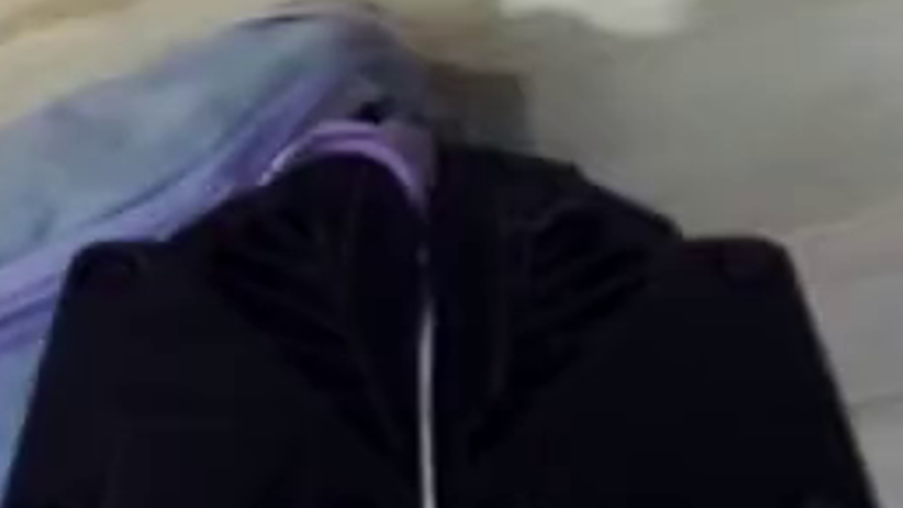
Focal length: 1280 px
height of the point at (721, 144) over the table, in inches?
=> about 0.0 inches
